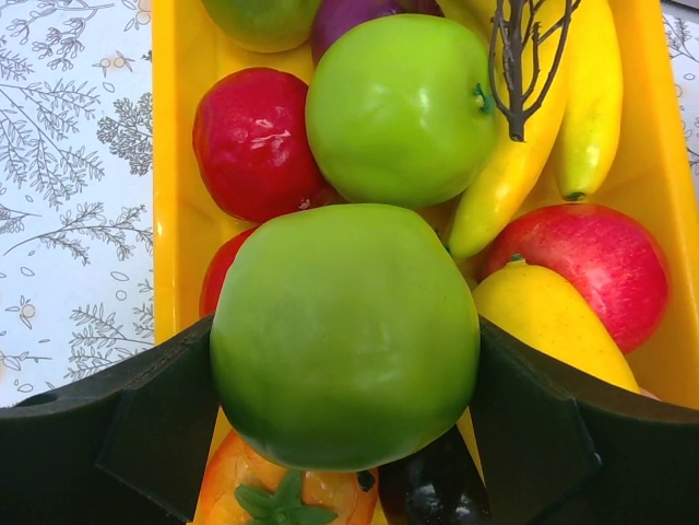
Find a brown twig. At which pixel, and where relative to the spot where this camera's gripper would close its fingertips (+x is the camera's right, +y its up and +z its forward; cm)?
(517, 82), offset (6.4, 8.9, 1.1)

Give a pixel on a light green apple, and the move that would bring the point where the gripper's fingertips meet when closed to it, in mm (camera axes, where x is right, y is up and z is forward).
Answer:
(344, 328), offset (0, 5, -51)

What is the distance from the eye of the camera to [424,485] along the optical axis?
0.577ft

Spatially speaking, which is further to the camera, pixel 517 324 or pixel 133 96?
pixel 133 96

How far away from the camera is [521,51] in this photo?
166mm

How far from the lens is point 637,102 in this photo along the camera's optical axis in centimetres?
20.7

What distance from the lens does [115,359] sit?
0.803ft

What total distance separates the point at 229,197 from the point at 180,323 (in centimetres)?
6.1

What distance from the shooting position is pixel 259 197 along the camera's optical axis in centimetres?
19.3

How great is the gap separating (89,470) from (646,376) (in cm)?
24.0

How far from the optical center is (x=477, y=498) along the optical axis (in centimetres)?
17.2

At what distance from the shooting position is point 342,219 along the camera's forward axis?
0.114 m

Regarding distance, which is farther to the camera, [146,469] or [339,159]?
[339,159]

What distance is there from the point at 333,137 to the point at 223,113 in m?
0.060

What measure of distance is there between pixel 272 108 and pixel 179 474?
14.4 cm

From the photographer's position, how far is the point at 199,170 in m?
0.206

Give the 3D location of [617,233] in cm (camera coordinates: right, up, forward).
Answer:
(11.3, 1.4, 18.0)

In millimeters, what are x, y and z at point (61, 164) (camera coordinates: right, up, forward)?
(-177, 63, 260)

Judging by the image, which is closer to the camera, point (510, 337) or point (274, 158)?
point (510, 337)
